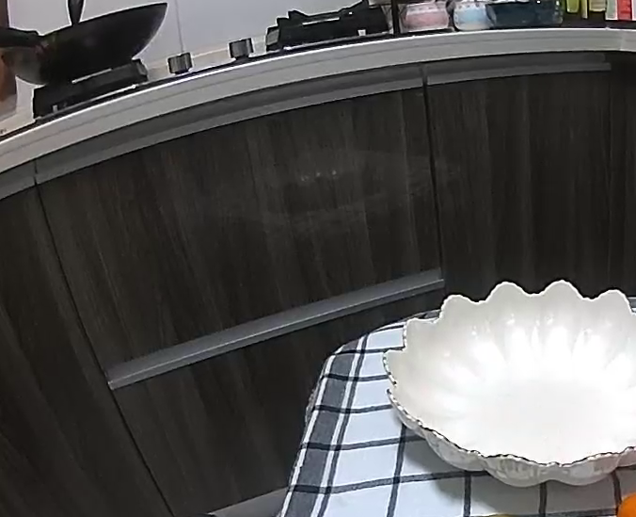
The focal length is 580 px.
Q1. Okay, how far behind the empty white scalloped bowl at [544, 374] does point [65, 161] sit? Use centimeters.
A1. 21.6

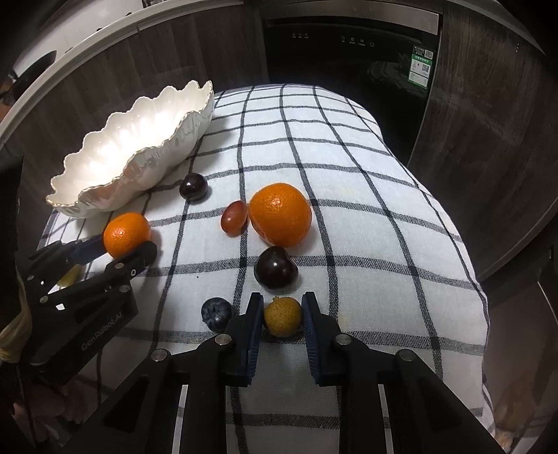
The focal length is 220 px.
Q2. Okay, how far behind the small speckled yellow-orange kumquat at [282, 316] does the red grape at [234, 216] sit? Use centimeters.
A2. 5.5

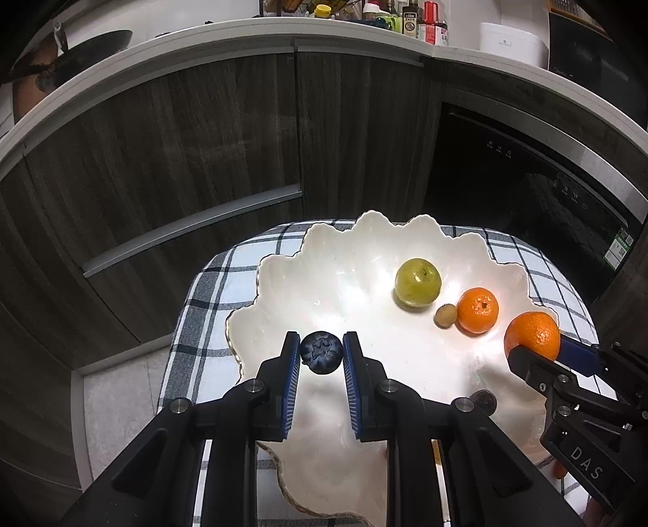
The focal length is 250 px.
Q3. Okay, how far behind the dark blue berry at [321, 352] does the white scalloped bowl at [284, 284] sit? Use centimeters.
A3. 10.1

